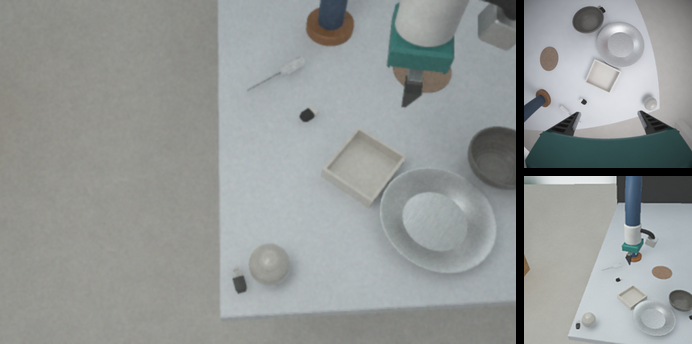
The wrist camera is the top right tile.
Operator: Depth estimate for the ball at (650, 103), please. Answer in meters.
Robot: About 0.297 m.
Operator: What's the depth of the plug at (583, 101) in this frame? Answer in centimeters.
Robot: About 33.1 cm.
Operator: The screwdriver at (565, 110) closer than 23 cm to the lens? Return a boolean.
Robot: False
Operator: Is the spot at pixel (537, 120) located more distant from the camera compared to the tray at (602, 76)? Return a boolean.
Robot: True
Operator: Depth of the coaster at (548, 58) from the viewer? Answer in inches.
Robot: About 11.5 in.
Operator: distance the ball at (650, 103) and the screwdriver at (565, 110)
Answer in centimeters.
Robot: About 35.5 cm.
